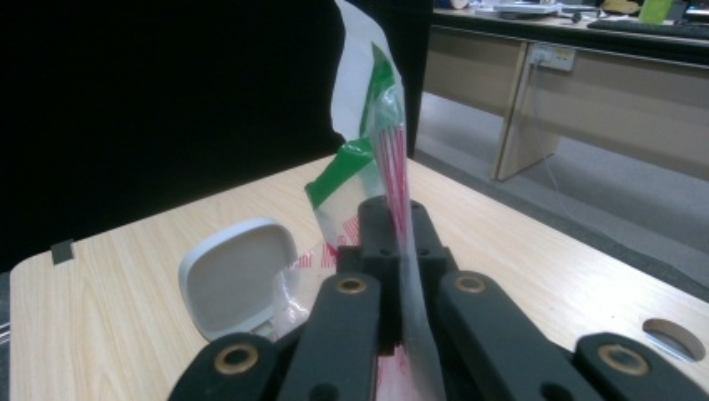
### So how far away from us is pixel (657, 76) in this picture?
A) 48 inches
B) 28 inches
A) 48 inches

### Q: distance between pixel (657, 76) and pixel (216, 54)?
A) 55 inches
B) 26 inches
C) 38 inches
A) 55 inches

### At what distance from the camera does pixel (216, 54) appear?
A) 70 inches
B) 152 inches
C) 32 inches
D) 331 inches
C) 32 inches

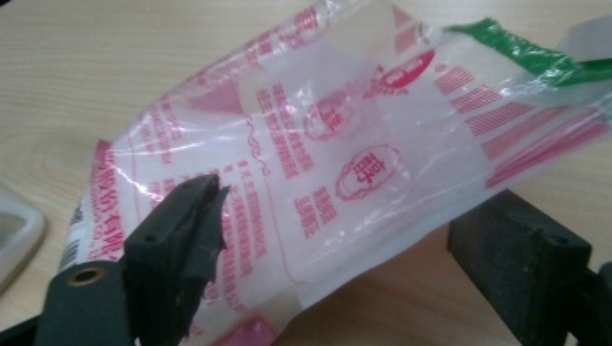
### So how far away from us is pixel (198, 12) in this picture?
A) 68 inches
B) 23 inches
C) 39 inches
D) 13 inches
D) 13 inches

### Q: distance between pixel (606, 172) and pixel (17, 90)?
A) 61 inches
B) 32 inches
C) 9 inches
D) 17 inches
D) 17 inches

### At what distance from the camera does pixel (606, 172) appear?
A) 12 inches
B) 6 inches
B) 6 inches

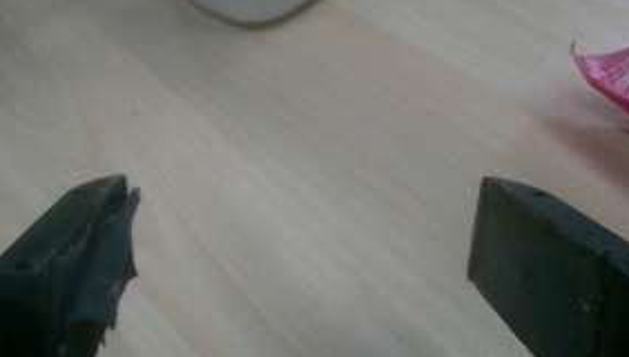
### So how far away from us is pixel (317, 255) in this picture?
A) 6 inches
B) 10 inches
A) 6 inches

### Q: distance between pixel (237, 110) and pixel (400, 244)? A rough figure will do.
3 inches

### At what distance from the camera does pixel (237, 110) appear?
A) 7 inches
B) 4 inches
A) 7 inches

